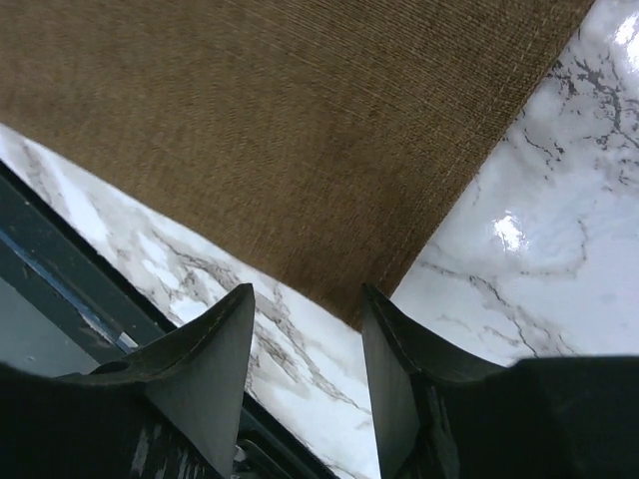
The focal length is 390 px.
(1) From the tips of the fingers, how far forward along the approach axis is the napkin at pixel column 280, row 130 in mm? Return JSON.
Solution: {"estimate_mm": 47}
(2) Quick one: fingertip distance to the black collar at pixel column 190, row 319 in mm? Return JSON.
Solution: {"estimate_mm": null}
